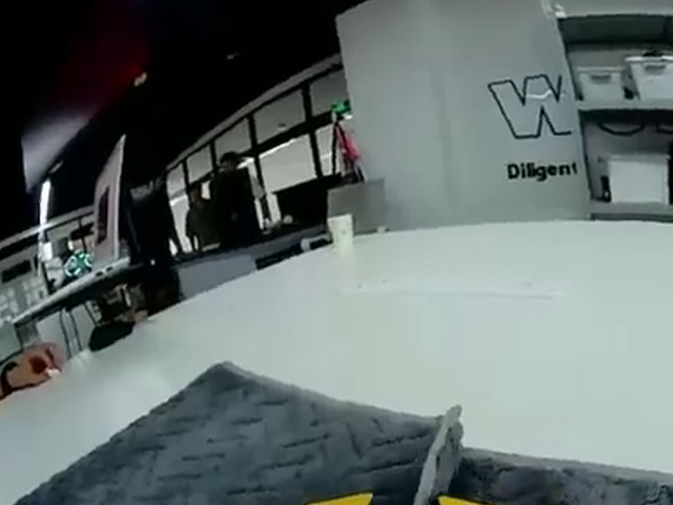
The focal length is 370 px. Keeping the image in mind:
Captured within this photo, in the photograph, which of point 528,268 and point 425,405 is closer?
point 425,405

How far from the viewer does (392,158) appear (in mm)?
2748

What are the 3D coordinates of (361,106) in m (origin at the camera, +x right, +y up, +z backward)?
(0.165, 1.190, -2.806)

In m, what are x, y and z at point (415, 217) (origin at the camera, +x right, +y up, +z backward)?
(0.589, 0.272, -2.739)

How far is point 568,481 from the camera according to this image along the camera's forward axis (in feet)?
0.32

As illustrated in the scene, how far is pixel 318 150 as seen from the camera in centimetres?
402.9

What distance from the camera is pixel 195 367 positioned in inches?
13.90

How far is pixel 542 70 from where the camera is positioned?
6.888 feet

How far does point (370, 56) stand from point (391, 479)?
3066 mm

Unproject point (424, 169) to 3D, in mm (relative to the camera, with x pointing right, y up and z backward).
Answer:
(627, 636, -2634)

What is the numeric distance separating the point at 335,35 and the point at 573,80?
241.4 cm

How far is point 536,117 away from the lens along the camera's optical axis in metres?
2.21

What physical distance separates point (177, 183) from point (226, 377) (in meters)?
6.16

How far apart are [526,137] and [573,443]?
2660 millimetres

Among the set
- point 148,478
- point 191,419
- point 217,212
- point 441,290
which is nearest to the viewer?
point 148,478

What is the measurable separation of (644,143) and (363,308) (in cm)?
253.1

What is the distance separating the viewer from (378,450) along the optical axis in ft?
0.49

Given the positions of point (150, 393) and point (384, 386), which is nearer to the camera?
point (384, 386)

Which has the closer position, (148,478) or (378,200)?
(148,478)

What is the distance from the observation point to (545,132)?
220.4 cm

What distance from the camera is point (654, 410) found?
0.12 m

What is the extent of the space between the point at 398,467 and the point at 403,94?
282.4 centimetres

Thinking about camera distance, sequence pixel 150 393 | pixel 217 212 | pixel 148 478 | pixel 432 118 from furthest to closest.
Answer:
pixel 217 212 > pixel 432 118 > pixel 150 393 > pixel 148 478
